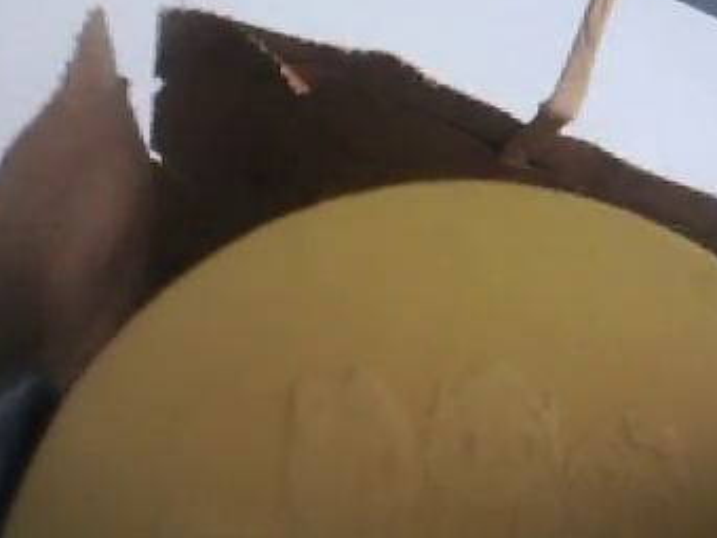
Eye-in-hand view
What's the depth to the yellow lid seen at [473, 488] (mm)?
about 85 millimeters
